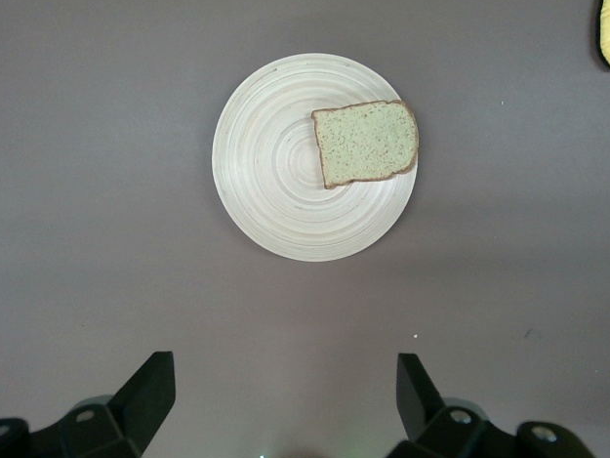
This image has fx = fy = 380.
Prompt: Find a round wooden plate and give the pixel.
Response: (272, 161)

